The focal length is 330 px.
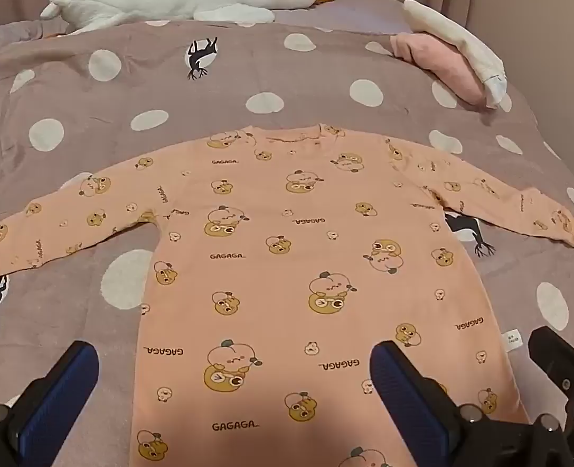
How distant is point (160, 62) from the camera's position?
0.512m

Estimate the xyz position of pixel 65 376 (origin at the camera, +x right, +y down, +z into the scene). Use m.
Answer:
(-0.063, 0.042, 0.070)

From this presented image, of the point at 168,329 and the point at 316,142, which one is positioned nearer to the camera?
the point at 168,329

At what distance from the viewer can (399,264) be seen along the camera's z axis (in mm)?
313

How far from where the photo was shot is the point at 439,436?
0.062 meters

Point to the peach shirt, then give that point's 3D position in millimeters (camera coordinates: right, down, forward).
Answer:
(290, 286), at (3, 48, 289)

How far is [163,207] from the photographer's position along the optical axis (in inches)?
13.59

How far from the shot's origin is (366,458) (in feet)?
0.626

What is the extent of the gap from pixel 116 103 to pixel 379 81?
0.489 m

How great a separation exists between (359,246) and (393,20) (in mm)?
872

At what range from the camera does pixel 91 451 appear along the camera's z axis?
0.170 metres

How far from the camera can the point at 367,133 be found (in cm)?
45.8

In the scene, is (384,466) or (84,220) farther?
(84,220)

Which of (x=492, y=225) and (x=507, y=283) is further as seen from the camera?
(x=492, y=225)

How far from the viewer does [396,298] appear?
0.941ft

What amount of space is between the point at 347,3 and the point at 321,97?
0.662 metres

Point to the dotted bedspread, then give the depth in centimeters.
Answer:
[21, 355], 21.0 centimeters

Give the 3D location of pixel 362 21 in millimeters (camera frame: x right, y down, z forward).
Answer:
(239, -601, 761)

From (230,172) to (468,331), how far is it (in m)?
0.325
